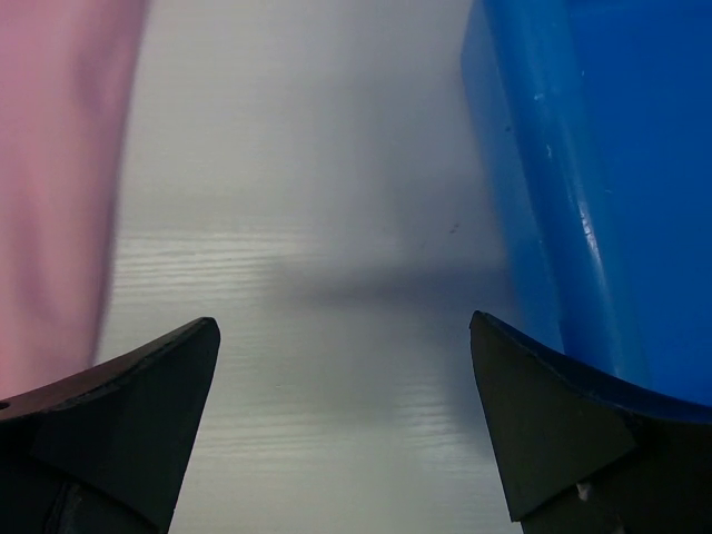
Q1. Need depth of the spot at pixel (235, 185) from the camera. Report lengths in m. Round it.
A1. 0.22 m

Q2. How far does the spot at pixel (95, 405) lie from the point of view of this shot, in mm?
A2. 81 mm

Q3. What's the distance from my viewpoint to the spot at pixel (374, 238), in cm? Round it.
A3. 22 cm

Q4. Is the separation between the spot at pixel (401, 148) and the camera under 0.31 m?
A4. yes

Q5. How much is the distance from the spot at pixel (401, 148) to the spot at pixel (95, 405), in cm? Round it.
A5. 18 cm

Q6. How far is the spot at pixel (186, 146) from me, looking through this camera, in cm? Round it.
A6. 22 cm

